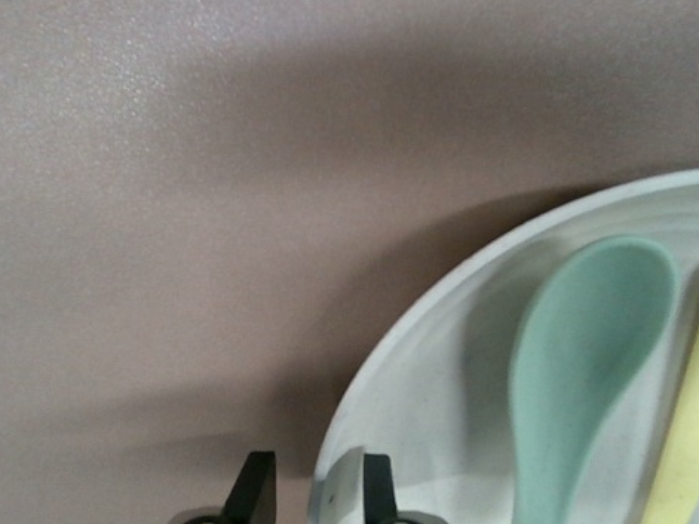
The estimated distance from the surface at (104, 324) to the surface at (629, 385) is 14.7 cm.
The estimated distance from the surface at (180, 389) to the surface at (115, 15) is 9.8 cm.
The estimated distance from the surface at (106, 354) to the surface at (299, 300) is 5.7 cm.
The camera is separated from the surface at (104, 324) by 15.8 cm.
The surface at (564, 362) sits 14.8 cm from the camera.
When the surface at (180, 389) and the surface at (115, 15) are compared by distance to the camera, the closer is the surface at (115, 15).
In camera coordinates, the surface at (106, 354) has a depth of 16.0 cm.
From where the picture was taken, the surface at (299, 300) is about 15.7 cm away.
